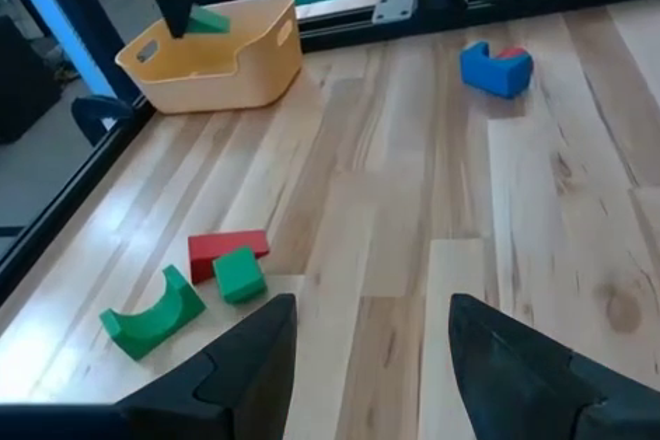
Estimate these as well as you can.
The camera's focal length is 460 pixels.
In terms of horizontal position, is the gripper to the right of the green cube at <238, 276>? Yep
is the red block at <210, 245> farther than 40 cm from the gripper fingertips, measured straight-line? Nope
